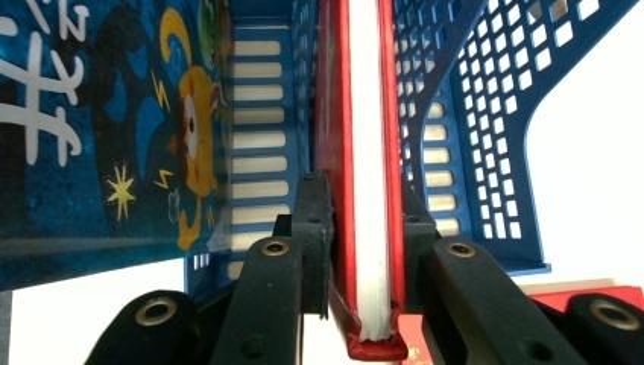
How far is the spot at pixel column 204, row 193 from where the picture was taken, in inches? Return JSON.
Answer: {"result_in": 8.2}
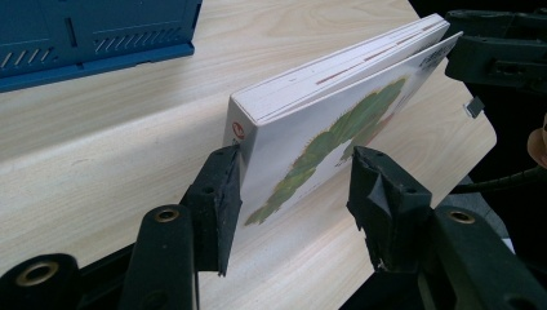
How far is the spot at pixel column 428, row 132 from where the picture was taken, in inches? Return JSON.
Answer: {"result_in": 13.4}
